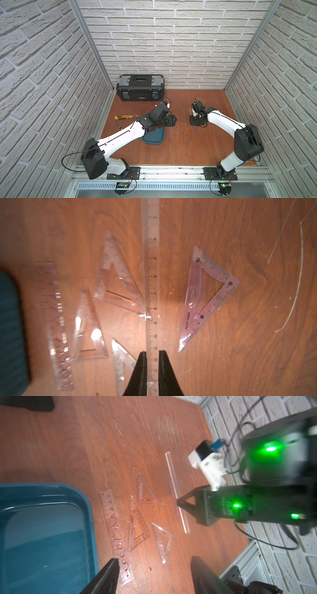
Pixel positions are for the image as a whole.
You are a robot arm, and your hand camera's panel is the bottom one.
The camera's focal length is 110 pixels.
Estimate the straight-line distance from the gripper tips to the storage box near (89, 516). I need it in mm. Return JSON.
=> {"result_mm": 157}
